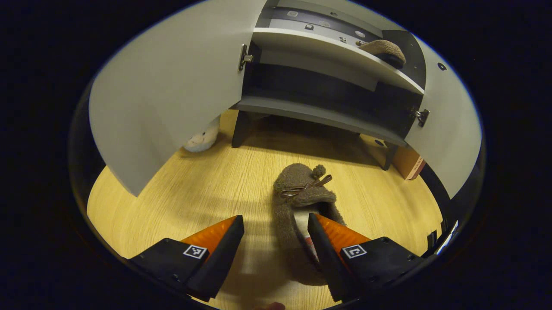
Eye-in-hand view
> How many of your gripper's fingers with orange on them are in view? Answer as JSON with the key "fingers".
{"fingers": 2}
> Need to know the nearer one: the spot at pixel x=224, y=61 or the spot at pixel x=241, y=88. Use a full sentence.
When the spot at pixel x=224, y=61 and the spot at pixel x=241, y=88 are compared by distance to the camera, the closer is the spot at pixel x=224, y=61.
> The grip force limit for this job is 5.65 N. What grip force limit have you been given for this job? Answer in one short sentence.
The grip force limit is 5.65 N.
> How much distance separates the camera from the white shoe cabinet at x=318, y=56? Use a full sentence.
As far as I can tell, the white shoe cabinet at x=318, y=56 is 378 mm from the camera.
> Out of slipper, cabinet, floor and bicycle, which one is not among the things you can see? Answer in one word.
Bicycle
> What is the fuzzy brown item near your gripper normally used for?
It is normally worn on the foot to keep it warm and comfortable indoors.
